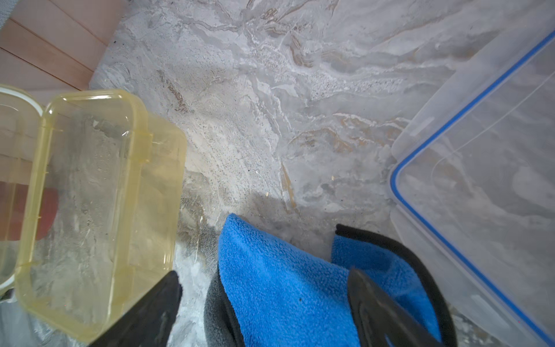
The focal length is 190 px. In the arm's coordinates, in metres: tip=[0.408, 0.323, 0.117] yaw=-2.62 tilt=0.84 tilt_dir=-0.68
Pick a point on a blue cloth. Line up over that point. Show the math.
Blue cloth: at (286, 289)
Spot straight below the gripper: (295, 266)
Offset right in the image ≈ -0.008 m
Offset up in the image ≈ -0.016 m
Image right, in the arm's axes = (cos(yaw), sin(yaw)) = (cos(-2.62), sin(-2.62)) = (-0.867, -0.498)
Image up, in the arm's axes = (-sin(yaw), cos(yaw)) = (0.498, -0.867)
Move = offset right · image right + offset up · image up = -0.008 · (-0.867, -0.498) + (-0.016) · (0.498, -0.867) = (-0.001, 0.018) m
Target = tip + move = (0.408, 0.323) + (-0.001, 0.018) = (0.407, 0.341) m
Length of the move = √((-0.001)² + 0.018²) = 0.018 m
Lined up before the move (within 0.02 m)? 0.018 < 0.02, so yes
